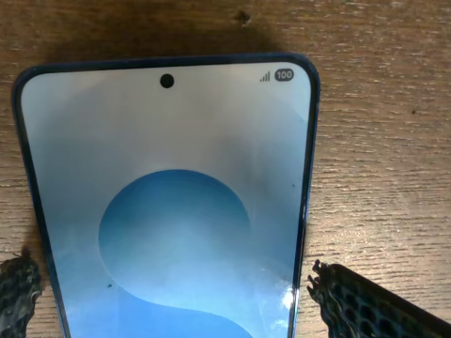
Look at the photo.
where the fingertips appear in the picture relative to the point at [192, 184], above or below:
below
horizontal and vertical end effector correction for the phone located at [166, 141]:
0 cm left, then 4 cm up
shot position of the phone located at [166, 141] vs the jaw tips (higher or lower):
higher
